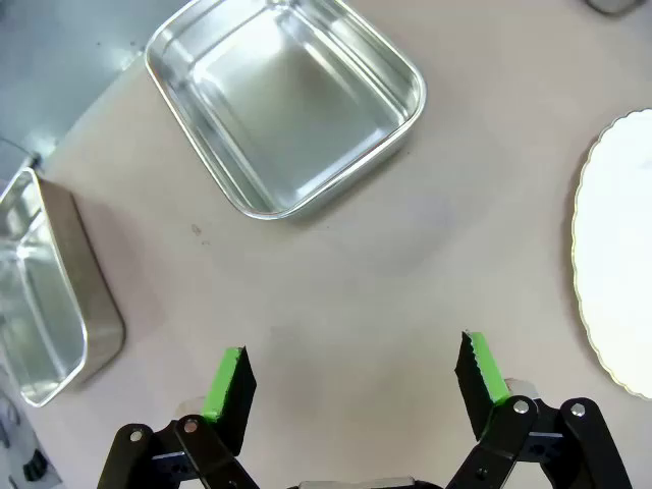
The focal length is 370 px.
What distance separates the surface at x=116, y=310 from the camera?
Approx. 0.267 m
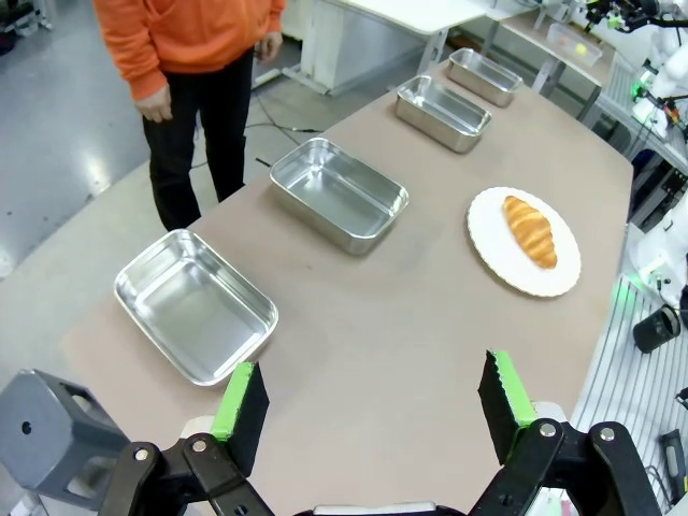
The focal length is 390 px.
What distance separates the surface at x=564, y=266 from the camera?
Approx. 0.594 m
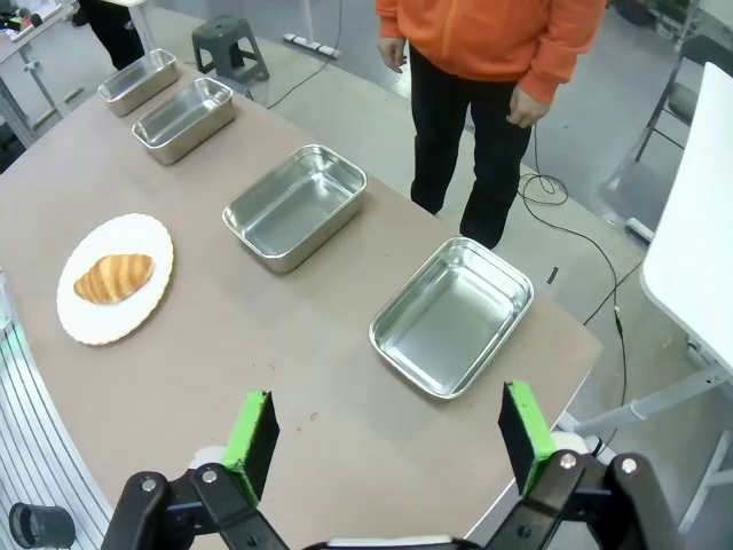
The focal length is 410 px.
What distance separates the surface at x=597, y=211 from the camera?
Approx. 1.686 m
